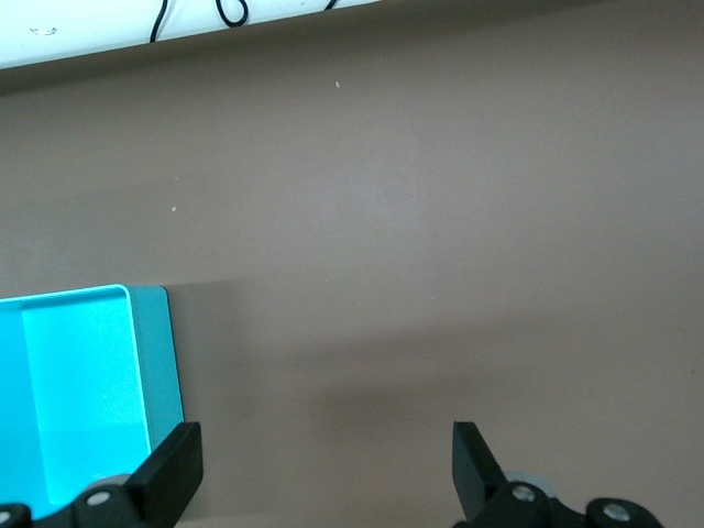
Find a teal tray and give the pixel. <154, 363>
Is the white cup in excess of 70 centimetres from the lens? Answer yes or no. No white cup in this image
